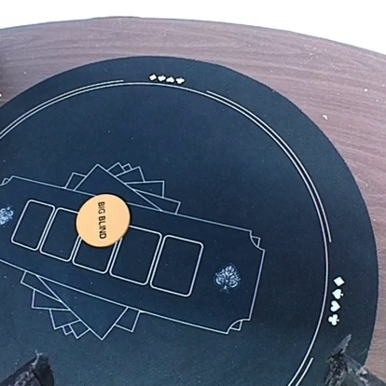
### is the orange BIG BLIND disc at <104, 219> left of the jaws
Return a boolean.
true

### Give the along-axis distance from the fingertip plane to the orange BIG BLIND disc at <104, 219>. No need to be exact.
7 inches

